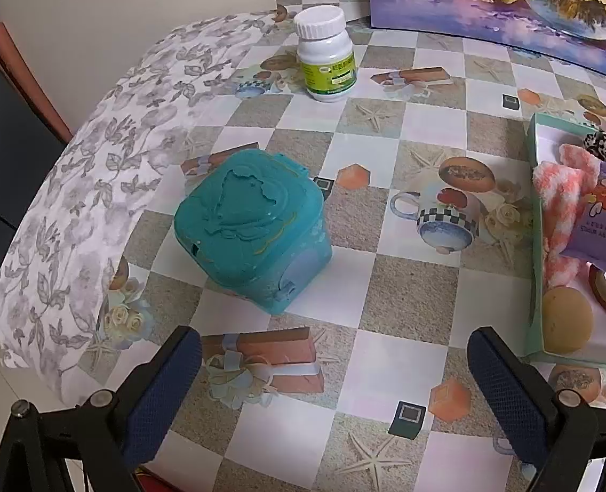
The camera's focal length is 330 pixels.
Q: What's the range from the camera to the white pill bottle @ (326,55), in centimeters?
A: Around 27.9 centimeters
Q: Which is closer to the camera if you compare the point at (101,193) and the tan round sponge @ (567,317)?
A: The tan round sponge @ (567,317)
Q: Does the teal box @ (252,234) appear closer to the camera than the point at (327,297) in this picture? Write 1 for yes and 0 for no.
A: 1
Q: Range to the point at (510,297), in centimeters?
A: Around 20.7 centimeters
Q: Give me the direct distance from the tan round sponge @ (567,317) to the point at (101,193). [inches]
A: Around 19.8 inches
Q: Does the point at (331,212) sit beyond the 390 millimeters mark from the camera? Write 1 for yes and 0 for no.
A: 0
